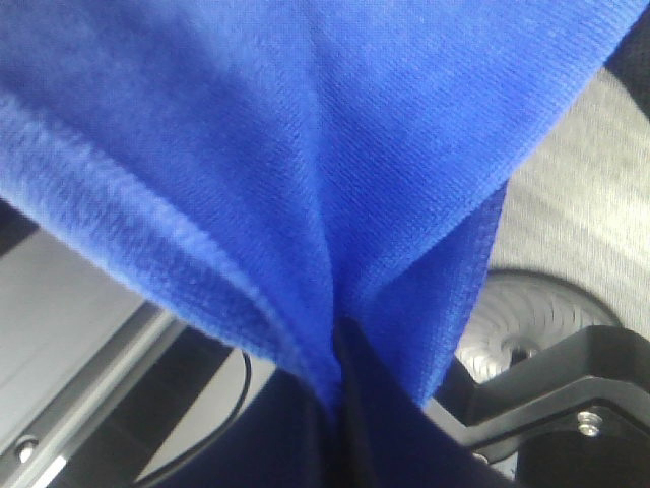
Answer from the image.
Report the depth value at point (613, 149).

900 millimeters

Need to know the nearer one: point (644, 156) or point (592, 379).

Point (592, 379)

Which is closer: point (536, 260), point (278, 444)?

Point (278, 444)

